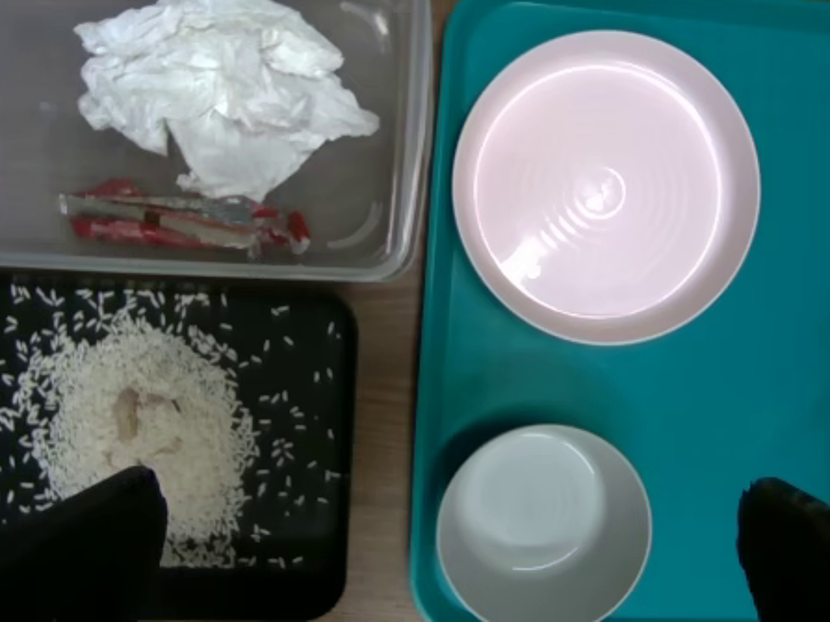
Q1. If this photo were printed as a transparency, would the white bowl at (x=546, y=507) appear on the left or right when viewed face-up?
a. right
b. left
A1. a

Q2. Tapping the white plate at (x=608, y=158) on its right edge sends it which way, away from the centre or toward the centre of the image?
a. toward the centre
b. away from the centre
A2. a

